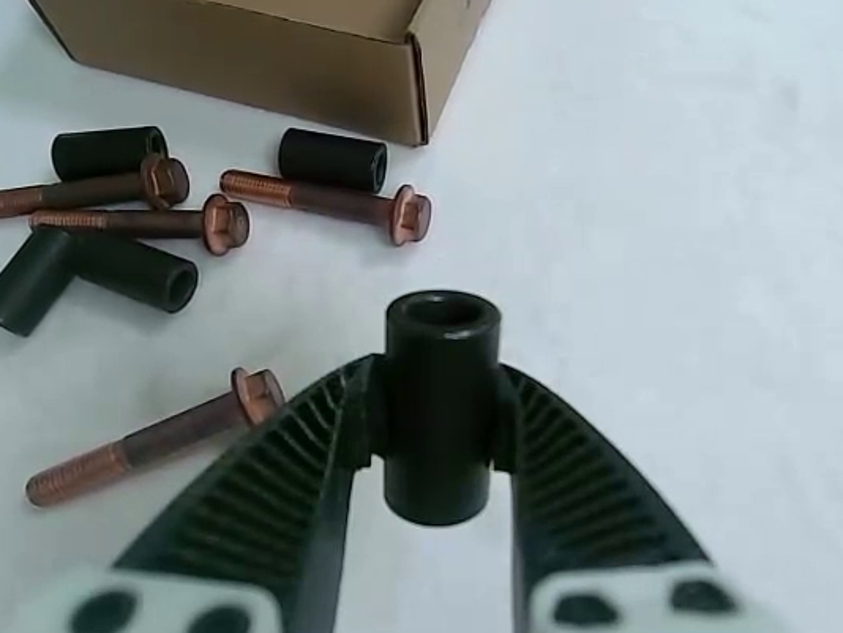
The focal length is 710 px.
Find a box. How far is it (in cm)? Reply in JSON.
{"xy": [256, 48], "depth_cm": 23.7}
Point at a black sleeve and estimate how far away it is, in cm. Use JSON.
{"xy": [439, 327], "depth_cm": 13.0}
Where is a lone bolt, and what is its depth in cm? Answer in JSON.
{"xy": [149, 444], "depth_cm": 20.5}
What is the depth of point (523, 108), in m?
0.27
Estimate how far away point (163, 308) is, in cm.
22.6
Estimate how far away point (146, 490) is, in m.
0.21
